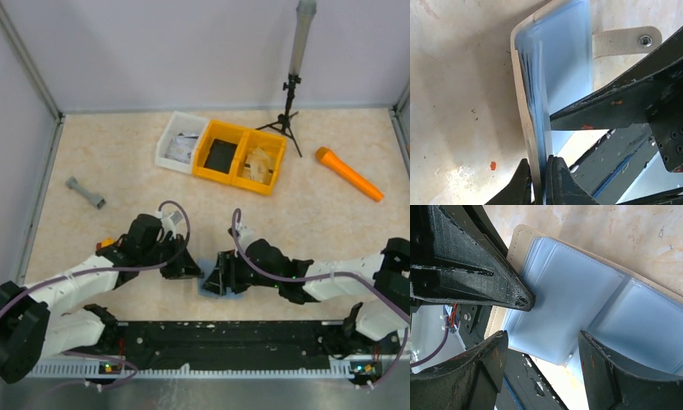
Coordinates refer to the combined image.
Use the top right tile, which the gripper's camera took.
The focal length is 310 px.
Give me the depth of the point at 441,137. In millimetres, please.
Answer: Roughly 163 mm from the viewpoint.
Find the depth of the point at 430,69. In millimetres, please.
Answer: I'd estimate 148 mm.
how far is the card holder @ 558,46 from the point at 430,69 in real life
In millimetres, please.
Answer: Best guess: 89 mm.
How far does the camera sit from the card holder @ 558,46, in millimetres?
Answer: The camera is 207 mm from the card holder @ 558,46.
Tell me how far into the scene the point at 436,18 sits, measured from the camera. In millimetres, please.
Answer: 143 mm or so.
Estimate the camera's range to the point at 678,1. In millimetres, please.
Answer: 349 mm from the camera.
I need to know which of the point at 475,82 and the point at 579,52 is farther from the camera.
Answer: I think the point at 579,52.
